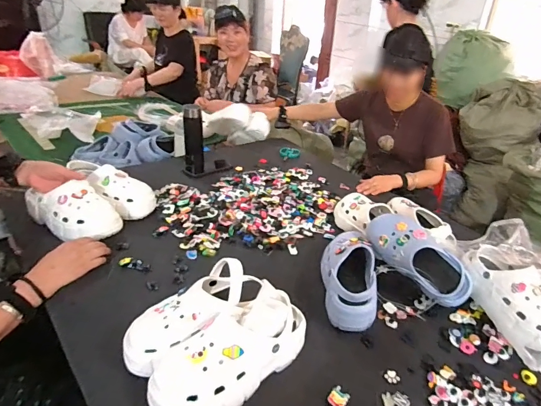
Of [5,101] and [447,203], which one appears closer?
[5,101]

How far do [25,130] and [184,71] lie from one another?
42.59 inches

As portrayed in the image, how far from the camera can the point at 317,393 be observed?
1.915ft

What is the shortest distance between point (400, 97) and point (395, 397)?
3.438 ft

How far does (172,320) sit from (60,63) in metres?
2.471

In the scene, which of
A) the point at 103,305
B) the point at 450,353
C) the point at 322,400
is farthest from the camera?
the point at 103,305

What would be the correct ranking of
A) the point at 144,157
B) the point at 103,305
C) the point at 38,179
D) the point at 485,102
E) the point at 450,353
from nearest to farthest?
the point at 450,353
the point at 103,305
the point at 38,179
the point at 144,157
the point at 485,102

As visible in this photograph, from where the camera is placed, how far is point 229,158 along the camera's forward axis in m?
1.711

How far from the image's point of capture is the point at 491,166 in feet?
8.110

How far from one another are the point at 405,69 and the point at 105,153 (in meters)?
1.129

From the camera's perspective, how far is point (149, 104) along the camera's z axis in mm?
2168

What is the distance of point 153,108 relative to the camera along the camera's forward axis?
2116 millimetres

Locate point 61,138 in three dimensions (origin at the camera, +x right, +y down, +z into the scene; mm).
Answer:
(-852, -272, 1665)

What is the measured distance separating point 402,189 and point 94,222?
942 mm

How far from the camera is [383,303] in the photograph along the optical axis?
75.8cm

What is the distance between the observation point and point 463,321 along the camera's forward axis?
2.336 feet

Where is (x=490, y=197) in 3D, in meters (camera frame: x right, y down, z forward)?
(1.646, -0.036, 2.451)

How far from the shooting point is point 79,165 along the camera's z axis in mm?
1054

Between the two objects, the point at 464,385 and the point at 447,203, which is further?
the point at 447,203

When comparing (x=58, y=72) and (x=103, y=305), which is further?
(x=58, y=72)

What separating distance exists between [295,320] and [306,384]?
0.335 ft

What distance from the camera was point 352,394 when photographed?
0.585 metres

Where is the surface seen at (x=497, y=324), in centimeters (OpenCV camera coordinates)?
(46.6, 24.9, 67.7)
